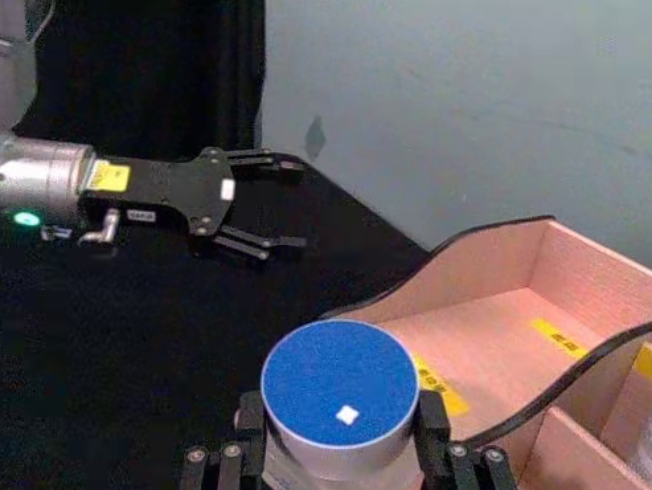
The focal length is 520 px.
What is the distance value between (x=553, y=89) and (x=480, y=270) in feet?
0.67

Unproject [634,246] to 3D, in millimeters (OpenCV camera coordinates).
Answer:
(242, 2, 411)

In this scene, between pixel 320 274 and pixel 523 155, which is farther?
pixel 320 274

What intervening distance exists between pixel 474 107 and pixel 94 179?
1.236 ft

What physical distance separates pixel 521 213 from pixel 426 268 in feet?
0.73

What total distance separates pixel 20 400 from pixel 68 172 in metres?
0.16

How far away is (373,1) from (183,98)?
449mm

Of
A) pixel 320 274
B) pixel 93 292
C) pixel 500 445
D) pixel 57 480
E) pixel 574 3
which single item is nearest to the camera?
pixel 500 445

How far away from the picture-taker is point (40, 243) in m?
0.54

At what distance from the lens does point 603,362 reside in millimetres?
250

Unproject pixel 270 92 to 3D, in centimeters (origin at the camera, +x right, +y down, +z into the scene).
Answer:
(-10.5, -28.9, 98.5)

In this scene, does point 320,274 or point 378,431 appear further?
point 320,274

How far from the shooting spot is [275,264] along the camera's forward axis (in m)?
0.56

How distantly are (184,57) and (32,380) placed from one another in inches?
28.24

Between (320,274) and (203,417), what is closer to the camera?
(203,417)

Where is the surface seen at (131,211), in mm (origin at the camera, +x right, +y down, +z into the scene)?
(-130, -23, 346)

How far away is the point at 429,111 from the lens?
0.60m

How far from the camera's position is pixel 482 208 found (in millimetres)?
552

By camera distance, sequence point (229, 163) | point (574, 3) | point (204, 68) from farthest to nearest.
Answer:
point (204, 68), point (574, 3), point (229, 163)

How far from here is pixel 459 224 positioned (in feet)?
1.92

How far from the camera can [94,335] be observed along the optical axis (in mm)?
422

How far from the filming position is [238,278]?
524 millimetres

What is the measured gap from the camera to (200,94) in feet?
3.23
